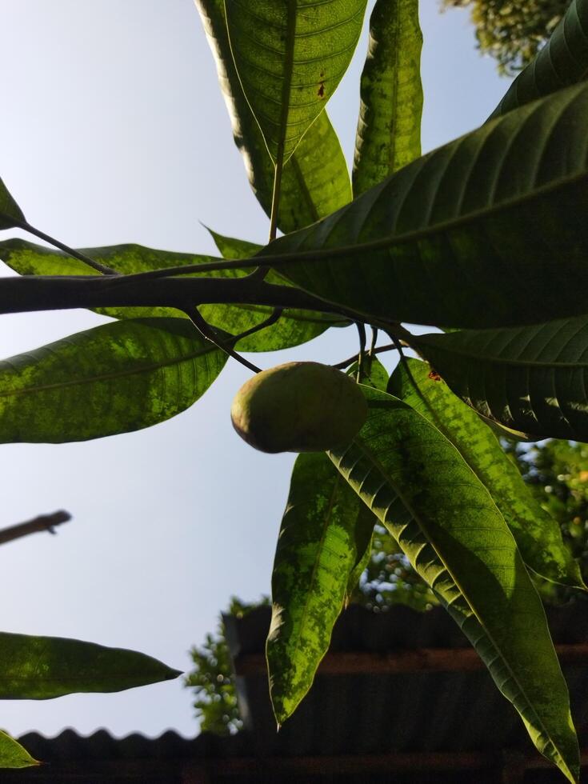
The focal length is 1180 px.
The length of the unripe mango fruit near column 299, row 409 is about 70 mm.
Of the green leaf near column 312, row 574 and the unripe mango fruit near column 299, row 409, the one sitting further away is the green leaf.
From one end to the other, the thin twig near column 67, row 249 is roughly 61 mm.
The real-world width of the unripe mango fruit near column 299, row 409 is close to 45 mm.
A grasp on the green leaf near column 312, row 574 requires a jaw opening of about 52 mm.
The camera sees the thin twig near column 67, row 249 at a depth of 628 mm.
